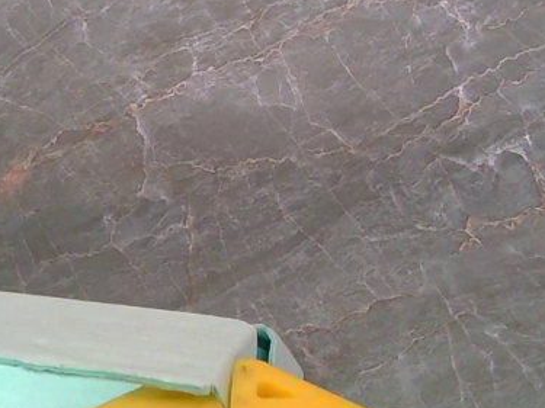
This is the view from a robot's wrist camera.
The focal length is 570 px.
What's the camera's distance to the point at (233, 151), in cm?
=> around 24.0 cm
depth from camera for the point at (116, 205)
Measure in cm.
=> around 23.7 cm
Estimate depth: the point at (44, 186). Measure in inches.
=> around 9.6 in
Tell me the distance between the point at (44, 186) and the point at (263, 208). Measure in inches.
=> around 3.8 in
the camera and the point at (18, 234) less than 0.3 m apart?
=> yes
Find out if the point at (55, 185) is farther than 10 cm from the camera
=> yes
